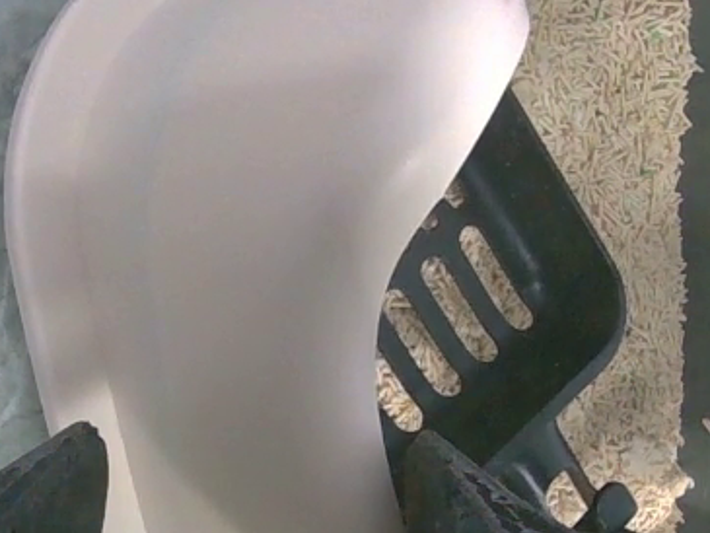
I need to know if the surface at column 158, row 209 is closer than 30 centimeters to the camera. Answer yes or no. Yes.
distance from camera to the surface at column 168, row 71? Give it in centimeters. 13.6
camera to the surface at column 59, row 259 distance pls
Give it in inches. 6.0
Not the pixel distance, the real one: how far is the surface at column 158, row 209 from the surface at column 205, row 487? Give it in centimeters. 4.9
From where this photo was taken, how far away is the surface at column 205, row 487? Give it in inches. 5.7
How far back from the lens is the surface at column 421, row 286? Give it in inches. 9.4
